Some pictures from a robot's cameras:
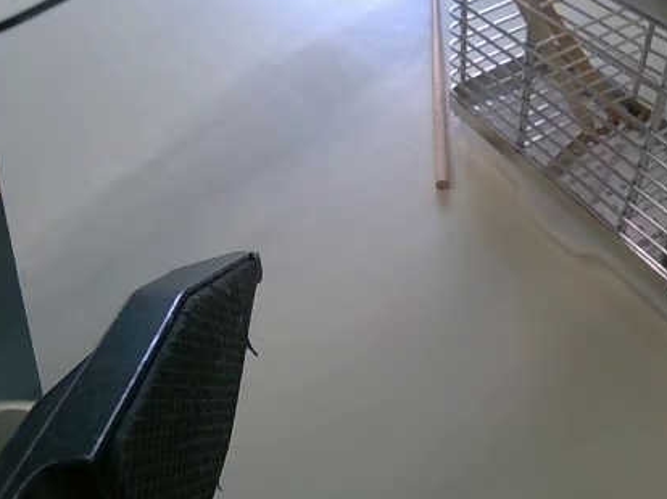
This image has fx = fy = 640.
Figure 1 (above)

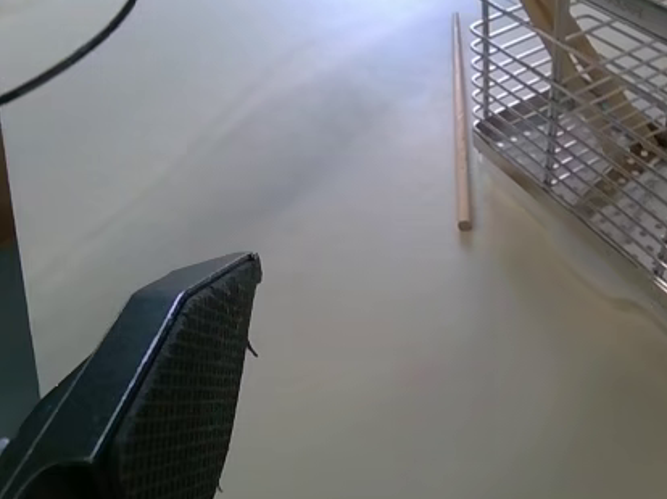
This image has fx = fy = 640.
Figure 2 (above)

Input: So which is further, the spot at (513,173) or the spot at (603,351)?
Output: the spot at (513,173)
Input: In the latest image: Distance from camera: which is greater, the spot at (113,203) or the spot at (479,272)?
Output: the spot at (113,203)
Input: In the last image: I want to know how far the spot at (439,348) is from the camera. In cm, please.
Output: approximately 29.4 centimetres
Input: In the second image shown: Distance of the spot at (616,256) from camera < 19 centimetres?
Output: no
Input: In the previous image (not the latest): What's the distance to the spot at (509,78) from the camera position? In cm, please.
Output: approximately 39.0 centimetres
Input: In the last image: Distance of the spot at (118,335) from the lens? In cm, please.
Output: approximately 7.3 centimetres
